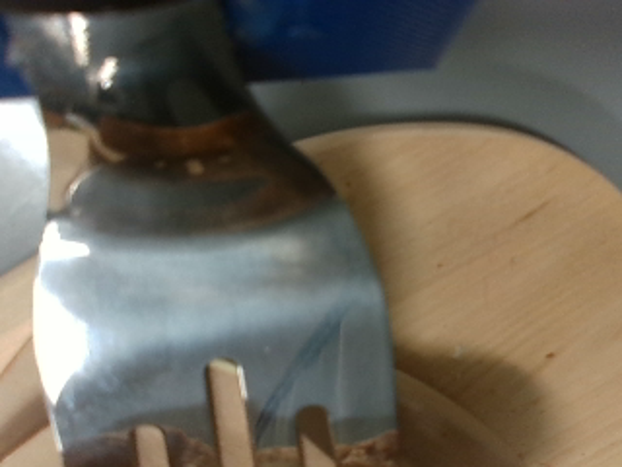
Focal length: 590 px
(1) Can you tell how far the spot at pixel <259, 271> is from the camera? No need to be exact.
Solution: Maybe 0.08 m.
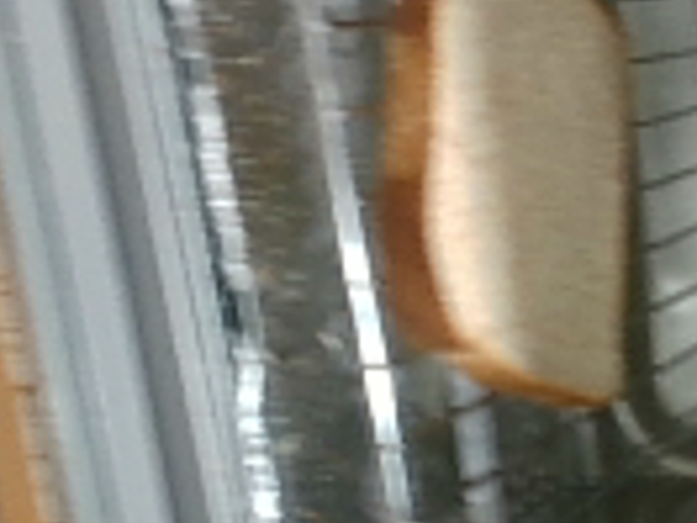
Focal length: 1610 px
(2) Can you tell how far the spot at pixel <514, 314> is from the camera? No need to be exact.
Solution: Maybe 0.37 m.
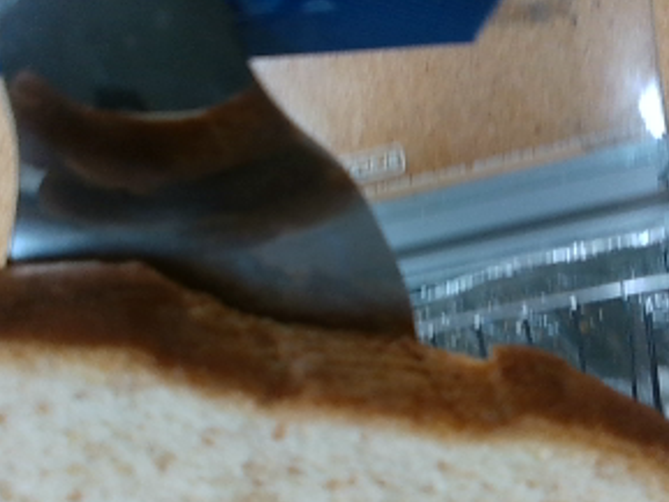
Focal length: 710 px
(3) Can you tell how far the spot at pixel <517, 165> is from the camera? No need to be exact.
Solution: Maybe 0.32 m.
